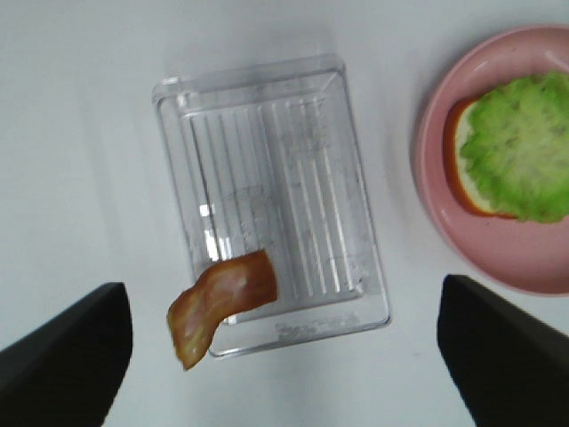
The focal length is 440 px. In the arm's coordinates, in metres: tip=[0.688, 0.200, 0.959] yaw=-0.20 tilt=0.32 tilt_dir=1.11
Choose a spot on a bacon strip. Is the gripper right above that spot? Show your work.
Bacon strip: at (222, 299)
Going straight down, the gripper lands at: (252, 218)
Error right in the picture ~ -0.021 m
Error up in the picture ~ -0.060 m
Picture right, in the arm's axes = (cos(yaw), sin(yaw)) = (cos(-0.20), sin(-0.20)) = (0.980, -0.199)
Picture up, in the arm's axes = (-sin(yaw), cos(yaw)) = (0.199, 0.980)
Move = error right * picture right + error up * picture up = -0.021 * (0.980, -0.199) + (-0.060) * (0.199, 0.980) = (-0.033, -0.055) m
New position = tip + move = (0.688, 0.200) + (-0.033, -0.055) = (0.655, 0.145) m
Length of the move = sqrt((-0.033)**2 + (-0.055)**2) = 0.064 m
Lined up (within 0.02 m)? 0.064 >= 0.02, so no
